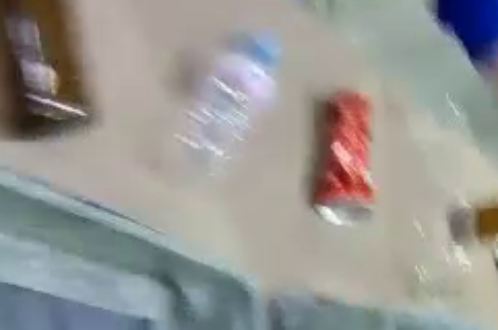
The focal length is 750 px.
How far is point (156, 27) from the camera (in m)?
0.574
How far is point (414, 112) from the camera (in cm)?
93.1
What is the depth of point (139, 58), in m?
0.555
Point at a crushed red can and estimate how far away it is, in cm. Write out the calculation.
Pixel: (344, 194)
Endpoints: (340, 224), (359, 93)
Span in pixels = sqrt((359 - 340)^2 + (224 - 93)^2) = 132 px
True span ≈ 13.1 cm
Distance = focal length * true span / span in pixels = 750 * 13.1 / 132 = 74.4 cm
